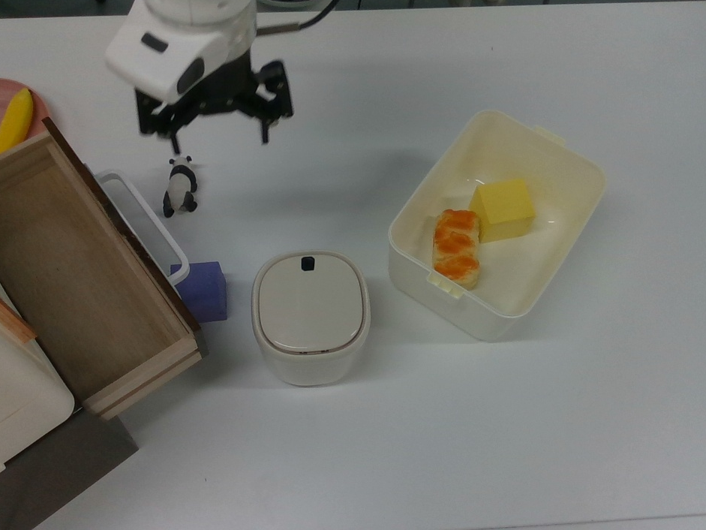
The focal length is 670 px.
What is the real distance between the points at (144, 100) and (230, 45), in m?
0.123
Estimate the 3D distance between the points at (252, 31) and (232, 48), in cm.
2.5
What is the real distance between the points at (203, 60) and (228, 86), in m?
0.064
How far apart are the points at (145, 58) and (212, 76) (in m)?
0.070
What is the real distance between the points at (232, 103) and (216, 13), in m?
0.139
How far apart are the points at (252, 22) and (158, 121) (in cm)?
17.0
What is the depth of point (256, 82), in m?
0.627
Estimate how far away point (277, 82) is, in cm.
62.6
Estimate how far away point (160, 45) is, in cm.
50.3
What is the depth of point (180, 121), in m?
0.637
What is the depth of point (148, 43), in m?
0.505
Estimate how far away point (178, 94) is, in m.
0.516
